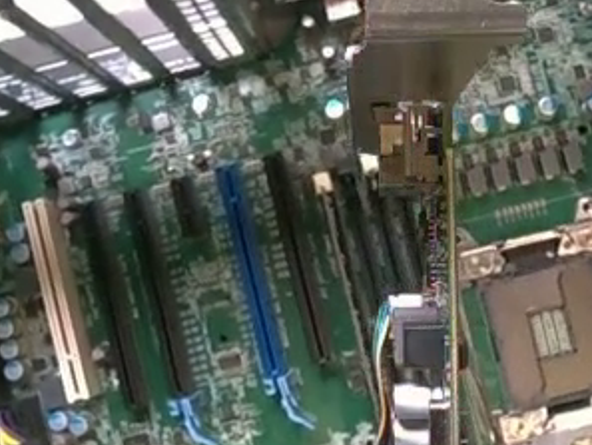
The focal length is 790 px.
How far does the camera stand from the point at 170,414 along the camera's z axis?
324 millimetres

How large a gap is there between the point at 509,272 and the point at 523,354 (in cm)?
3.5

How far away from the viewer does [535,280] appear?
0.322 meters

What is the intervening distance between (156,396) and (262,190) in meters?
0.099

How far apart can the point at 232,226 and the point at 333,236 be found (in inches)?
1.73

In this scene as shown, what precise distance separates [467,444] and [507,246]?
8.5cm

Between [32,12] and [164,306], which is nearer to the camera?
[32,12]

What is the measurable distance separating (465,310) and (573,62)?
0.376 feet

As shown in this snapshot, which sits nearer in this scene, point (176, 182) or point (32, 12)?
point (32, 12)

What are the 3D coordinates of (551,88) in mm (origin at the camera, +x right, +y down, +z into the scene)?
(109, -57, 330)

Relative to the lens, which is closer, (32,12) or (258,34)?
(32,12)

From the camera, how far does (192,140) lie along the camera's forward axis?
0.346 meters

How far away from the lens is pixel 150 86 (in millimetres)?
349

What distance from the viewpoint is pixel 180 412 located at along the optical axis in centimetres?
32.8

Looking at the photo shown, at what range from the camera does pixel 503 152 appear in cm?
33.0

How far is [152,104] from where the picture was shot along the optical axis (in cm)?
34.9

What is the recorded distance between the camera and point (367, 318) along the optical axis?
1.079ft

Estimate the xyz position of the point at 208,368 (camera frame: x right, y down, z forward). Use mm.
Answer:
(-37, 63, 338)

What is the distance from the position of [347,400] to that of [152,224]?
0.112 meters

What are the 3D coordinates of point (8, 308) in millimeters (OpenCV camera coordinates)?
(-122, 37, 341)

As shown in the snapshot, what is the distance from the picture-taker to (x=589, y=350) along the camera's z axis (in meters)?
0.318
